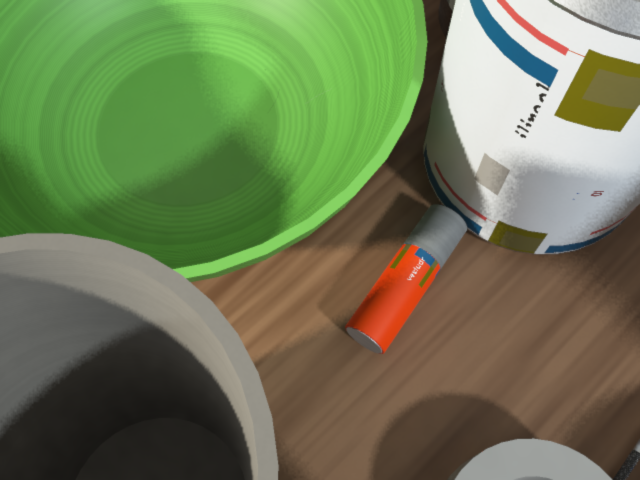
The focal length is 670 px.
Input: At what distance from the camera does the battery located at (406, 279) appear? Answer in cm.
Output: 20.5
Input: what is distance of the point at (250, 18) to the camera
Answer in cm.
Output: 25.2
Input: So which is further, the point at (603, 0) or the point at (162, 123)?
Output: point at (162, 123)
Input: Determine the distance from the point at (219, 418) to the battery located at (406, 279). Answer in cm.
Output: 7.0
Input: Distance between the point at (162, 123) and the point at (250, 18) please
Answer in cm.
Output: 5.2
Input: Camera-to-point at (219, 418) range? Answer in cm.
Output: 17.0
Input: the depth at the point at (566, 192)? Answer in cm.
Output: 18.0
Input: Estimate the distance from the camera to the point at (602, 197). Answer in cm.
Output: 18.2
